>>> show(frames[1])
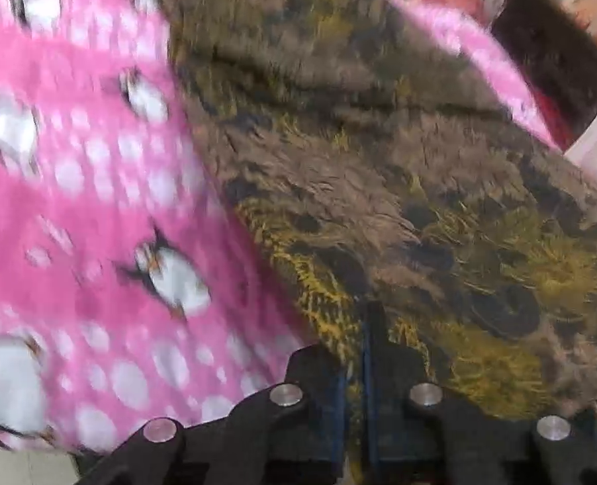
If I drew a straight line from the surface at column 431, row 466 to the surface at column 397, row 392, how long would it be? 0.021 metres.
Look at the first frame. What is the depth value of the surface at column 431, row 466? 0.067 metres.
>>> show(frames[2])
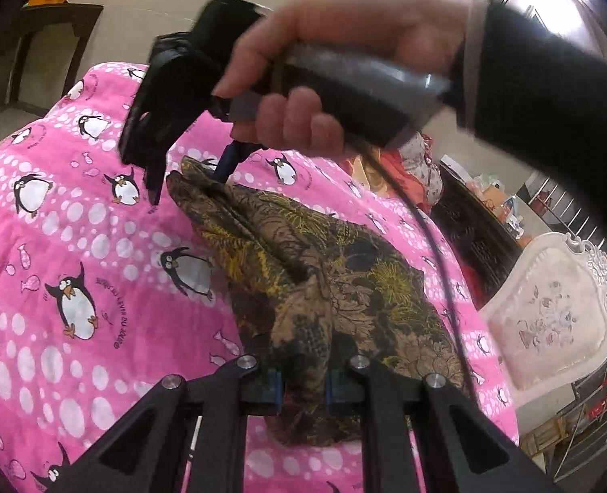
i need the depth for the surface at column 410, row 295 0.372 metres.
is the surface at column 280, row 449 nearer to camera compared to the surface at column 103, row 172 Yes.
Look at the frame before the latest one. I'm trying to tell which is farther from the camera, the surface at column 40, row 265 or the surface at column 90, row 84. The surface at column 90, row 84.
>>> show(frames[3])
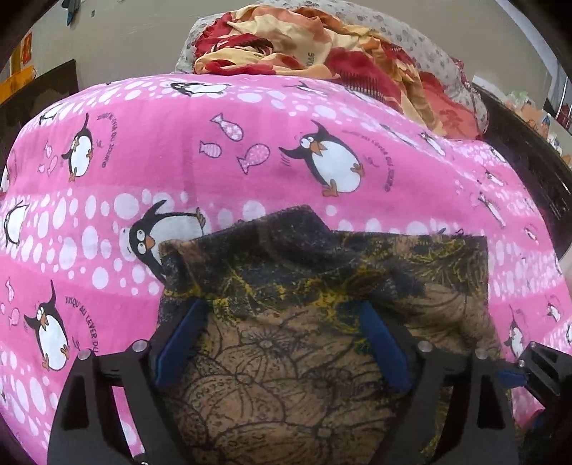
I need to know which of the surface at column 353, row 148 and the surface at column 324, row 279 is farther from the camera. The surface at column 353, row 148.
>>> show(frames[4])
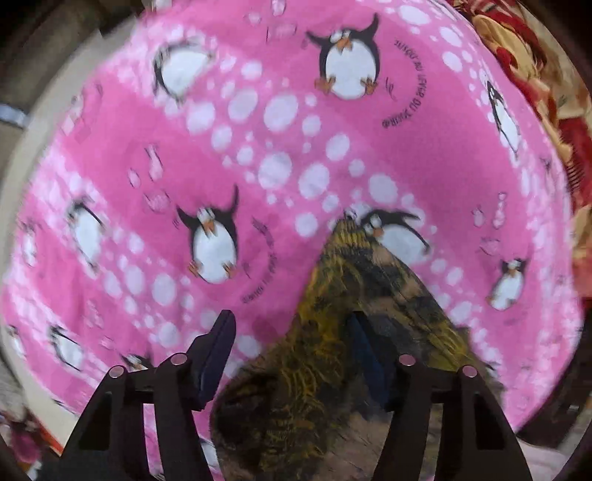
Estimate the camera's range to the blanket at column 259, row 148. 0.122 metres.
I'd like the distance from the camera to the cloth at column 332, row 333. 0.135 metres.
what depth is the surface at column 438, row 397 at 0.055 metres.
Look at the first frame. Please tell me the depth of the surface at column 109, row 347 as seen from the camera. 0.171 metres.
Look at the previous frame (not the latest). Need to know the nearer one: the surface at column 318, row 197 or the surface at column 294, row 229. The surface at column 294, row 229.
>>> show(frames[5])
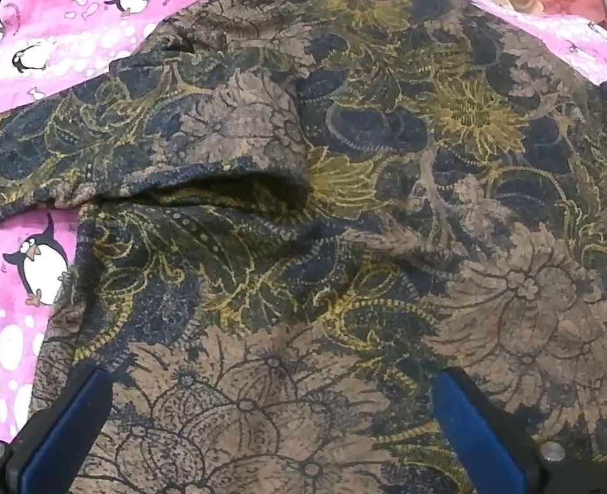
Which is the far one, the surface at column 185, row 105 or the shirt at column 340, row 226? The surface at column 185, row 105.
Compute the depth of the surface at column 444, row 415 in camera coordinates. 0.099 metres.
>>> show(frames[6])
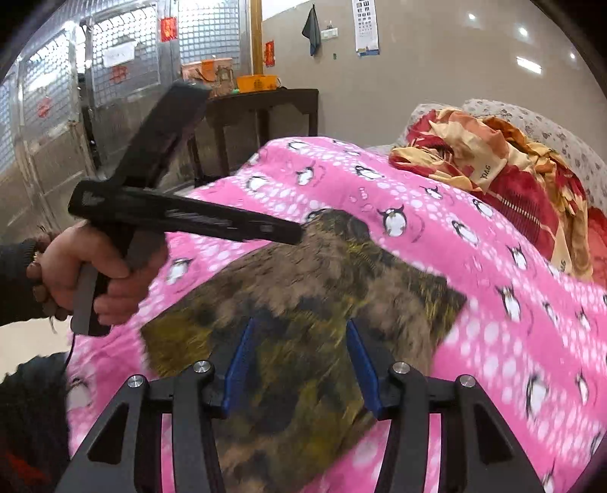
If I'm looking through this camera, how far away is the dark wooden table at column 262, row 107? 1.312 metres.
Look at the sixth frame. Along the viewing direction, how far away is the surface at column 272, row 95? 1.294 metres.
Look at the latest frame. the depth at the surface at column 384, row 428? 0.146 metres.
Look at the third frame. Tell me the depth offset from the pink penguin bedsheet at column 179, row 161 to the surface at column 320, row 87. 0.111 metres.
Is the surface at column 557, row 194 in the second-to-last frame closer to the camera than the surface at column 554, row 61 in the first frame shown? Yes.
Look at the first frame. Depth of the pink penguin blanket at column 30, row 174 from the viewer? 0.186 metres.
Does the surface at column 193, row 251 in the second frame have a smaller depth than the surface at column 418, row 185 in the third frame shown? No.
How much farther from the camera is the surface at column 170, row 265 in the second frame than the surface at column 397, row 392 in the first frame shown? 0.109 metres.
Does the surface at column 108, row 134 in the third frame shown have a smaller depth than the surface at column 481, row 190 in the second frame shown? Yes.
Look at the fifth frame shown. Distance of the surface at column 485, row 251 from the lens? 0.200 metres.
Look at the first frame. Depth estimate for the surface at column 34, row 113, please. 0.204 metres.
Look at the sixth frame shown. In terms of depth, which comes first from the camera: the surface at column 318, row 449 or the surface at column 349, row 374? The surface at column 318, row 449.
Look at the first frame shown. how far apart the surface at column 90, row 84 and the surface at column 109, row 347 0.180 metres.
